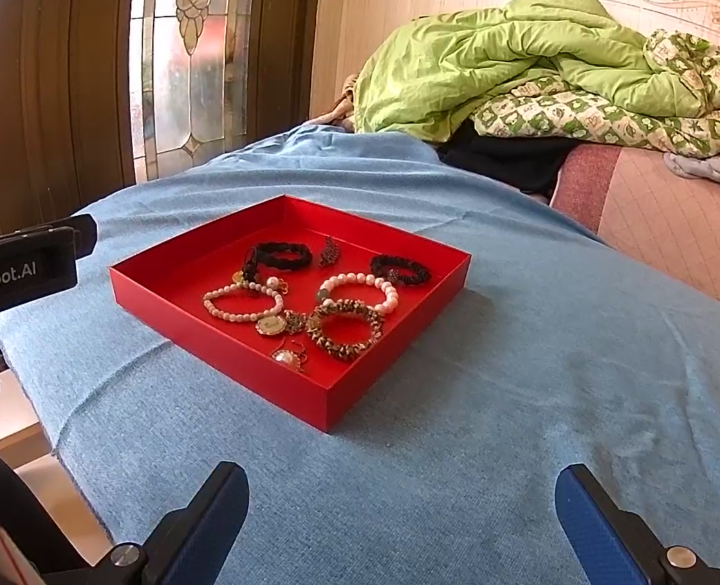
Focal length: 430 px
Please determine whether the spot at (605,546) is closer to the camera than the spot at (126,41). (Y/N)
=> Y
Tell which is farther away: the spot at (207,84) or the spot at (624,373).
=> spot at (207,84)
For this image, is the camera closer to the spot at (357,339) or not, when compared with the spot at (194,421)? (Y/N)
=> N
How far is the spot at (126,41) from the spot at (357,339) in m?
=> 0.981
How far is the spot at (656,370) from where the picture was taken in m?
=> 0.317
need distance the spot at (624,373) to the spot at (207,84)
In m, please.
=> 1.163
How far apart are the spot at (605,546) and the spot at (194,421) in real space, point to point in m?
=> 0.233
